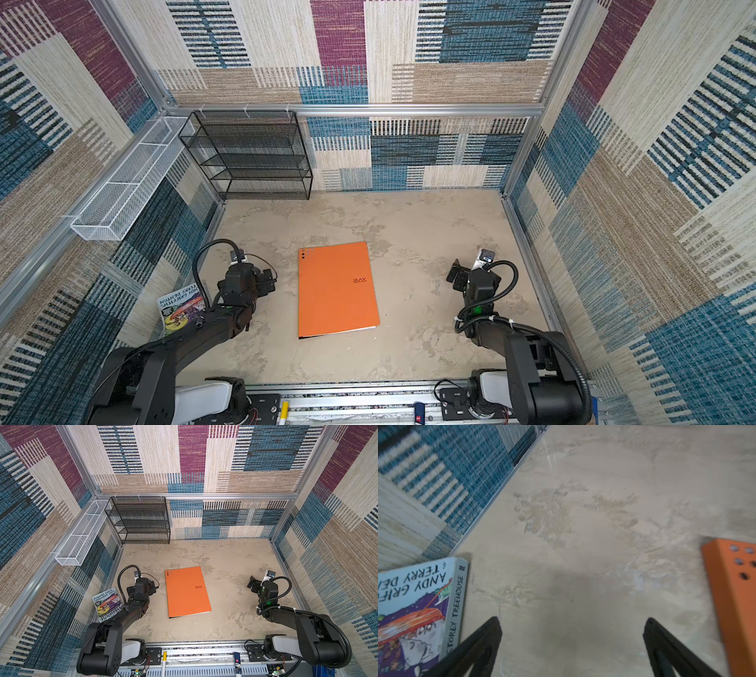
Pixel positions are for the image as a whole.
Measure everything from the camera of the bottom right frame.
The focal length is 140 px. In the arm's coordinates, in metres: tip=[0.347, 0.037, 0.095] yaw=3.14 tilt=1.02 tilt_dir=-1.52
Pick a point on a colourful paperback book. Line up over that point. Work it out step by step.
Colourful paperback book: at (416, 609)
Spot straight below the gripper: (581, 632)
Offset right in the picture ≈ -0.184 m
Offset up in the picture ≈ 0.023 m
Picture right, in the arm's axes = (cos(yaw), sin(yaw)) = (cos(3.14), sin(3.14)) = (-1.000, 0.002)
Picture up, in the arm's axes = (-sin(yaw), cos(yaw)) = (-0.002, -1.000)
Move = offset right × picture right + offset up × picture up = -0.184 × (-1.000, 0.002) + 0.023 × (-0.002, -1.000) = (0.184, -0.023) m
Target = tip + move = (0.347, 0.037) + (0.184, -0.023) = (0.531, 0.014) m
Distance to move = √(0.184² + (-0.023)²) = 0.185 m
Lined up before moving (within 0.02 m)? 0.185 ≥ 0.02, so no
